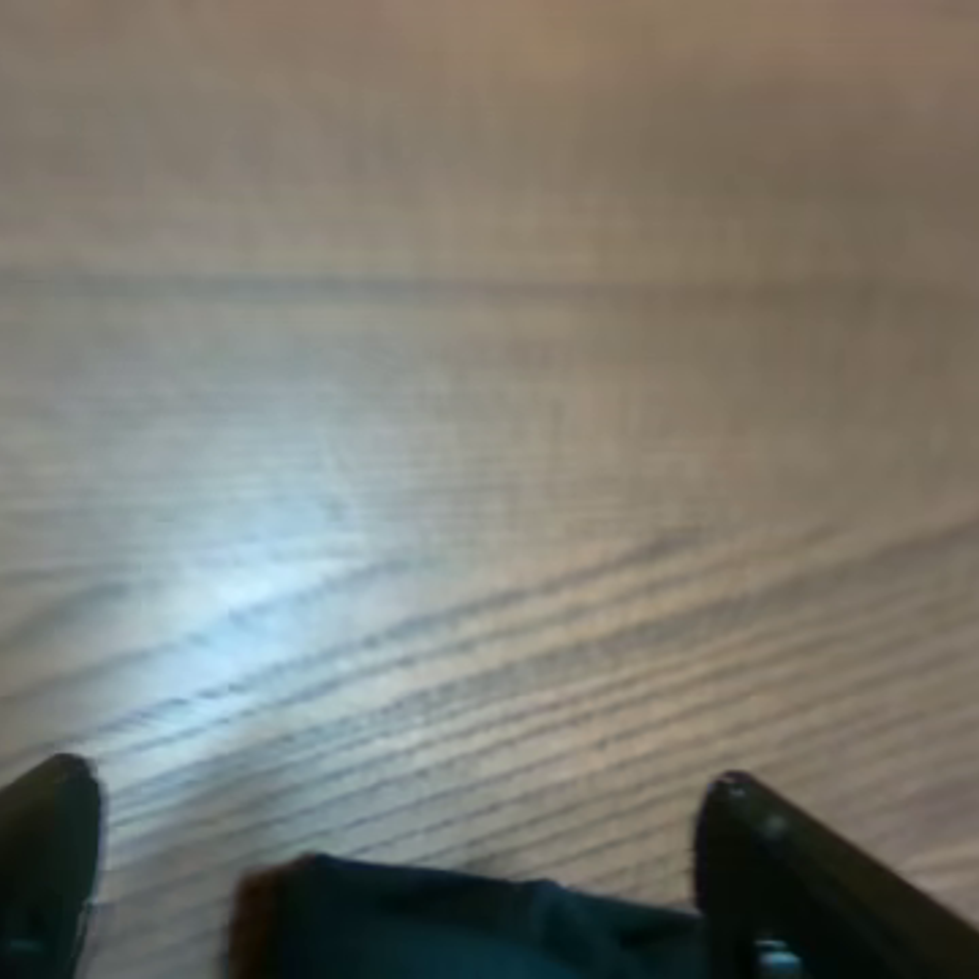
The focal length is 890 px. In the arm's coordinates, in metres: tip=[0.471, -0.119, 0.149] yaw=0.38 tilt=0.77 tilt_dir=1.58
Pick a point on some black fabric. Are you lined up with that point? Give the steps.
Black fabric: at (376, 923)
Where the gripper would land if lowered vertically: (209, 752)
Error right in the image ≈ 0.047 m
Error up in the image ≈ -0.045 m
Image right, in the arm's axes = (cos(yaw), sin(yaw)) = (cos(0.38), sin(0.38)) = (0.929, 0.371)
Image up, in the arm's axes = (-sin(yaw), cos(yaw)) = (-0.371, 0.929)
Move = error right · image right + error up · image up = 0.047 · (0.929, 0.371) + (-0.045) · (-0.371, 0.929) = (0.060, -0.024) m
New position = tip + move = (0.471, -0.119) + (0.060, -0.024) = (0.531, -0.143) m
Distance to move = √(0.060² + (-0.024)²) = 0.065 m
Lined up (within 0.02 m)? 0.065 ≥ 0.02, so no
